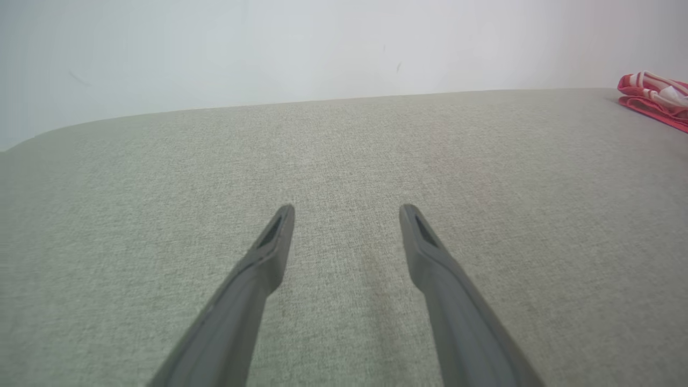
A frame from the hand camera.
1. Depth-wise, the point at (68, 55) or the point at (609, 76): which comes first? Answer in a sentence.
The point at (68, 55) is closer.
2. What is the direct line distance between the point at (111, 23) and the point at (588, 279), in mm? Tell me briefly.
Around 702 mm.
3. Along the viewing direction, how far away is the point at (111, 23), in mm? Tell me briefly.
Roughly 409 mm from the viewpoint.
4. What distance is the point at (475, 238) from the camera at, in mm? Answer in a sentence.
I'd say 173 mm.
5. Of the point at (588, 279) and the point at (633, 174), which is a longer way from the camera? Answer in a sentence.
The point at (633, 174) is deeper.
